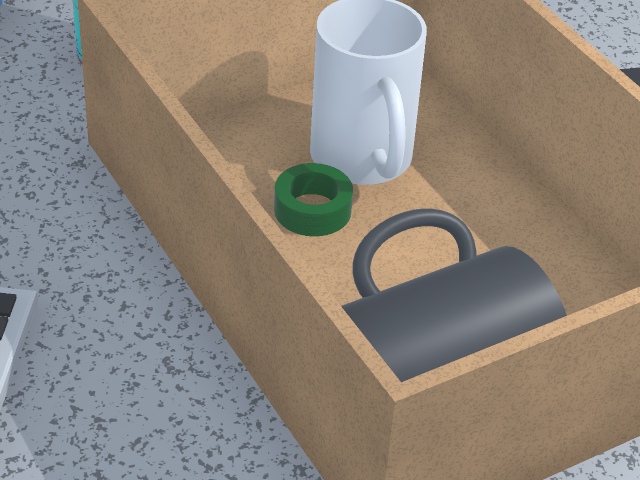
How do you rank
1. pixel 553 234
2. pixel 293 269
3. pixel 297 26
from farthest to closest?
pixel 297 26
pixel 553 234
pixel 293 269

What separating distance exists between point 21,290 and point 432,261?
0.254 m

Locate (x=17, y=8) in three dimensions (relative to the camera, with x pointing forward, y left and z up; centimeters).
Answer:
(111.9, 22.9, 17.5)

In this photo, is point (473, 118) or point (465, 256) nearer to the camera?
point (465, 256)

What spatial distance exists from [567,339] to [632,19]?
48.7 cm

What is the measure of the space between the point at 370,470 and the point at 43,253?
0.290 metres

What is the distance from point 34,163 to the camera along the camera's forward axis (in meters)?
0.986

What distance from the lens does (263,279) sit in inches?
31.06

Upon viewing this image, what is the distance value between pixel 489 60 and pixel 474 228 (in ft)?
0.405

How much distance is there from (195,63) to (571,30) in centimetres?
25.3

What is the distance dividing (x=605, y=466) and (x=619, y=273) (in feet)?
0.510

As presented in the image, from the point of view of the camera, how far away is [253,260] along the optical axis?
2.603 ft

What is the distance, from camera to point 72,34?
109.7 cm

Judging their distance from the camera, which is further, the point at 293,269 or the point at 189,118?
the point at 189,118

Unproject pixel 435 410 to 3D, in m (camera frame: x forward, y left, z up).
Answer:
(0.708, -0.055, -0.082)

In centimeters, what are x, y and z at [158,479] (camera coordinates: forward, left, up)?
(79.7, 8.7, -12.9)

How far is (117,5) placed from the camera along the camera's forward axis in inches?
36.79

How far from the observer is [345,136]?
3.139 ft

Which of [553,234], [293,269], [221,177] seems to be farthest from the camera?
[553,234]

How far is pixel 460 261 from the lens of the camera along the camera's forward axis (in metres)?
0.826

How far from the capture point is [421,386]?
0.694m

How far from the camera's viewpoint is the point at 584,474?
81.3 centimetres
